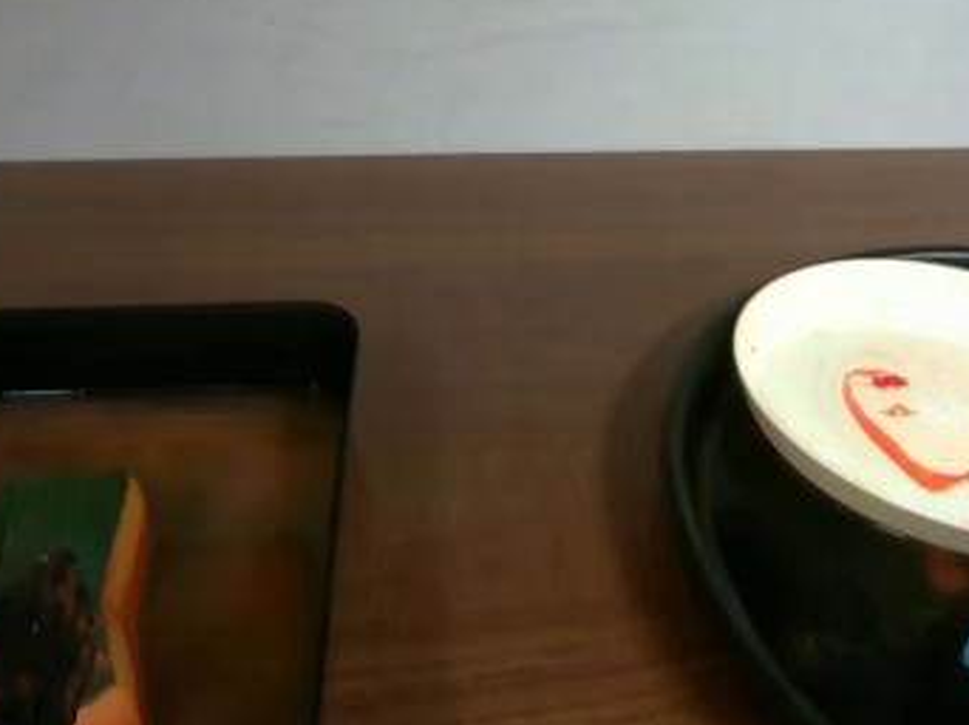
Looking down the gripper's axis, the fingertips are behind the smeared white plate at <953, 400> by twenty-six centimetres.
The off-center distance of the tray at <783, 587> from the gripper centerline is eight centimetres right.
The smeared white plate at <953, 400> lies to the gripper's right.
